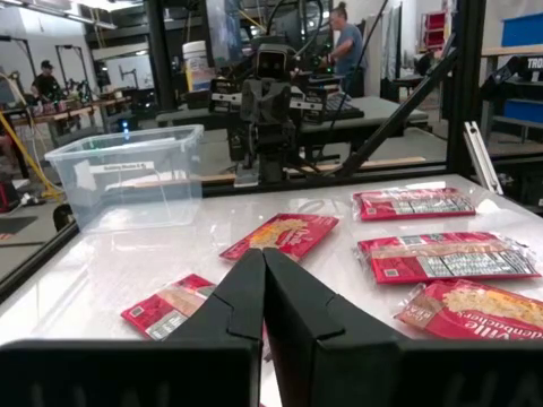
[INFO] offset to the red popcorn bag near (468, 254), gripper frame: right: 25.2 cm, down: 13.0 cm, forward: 26.2 cm
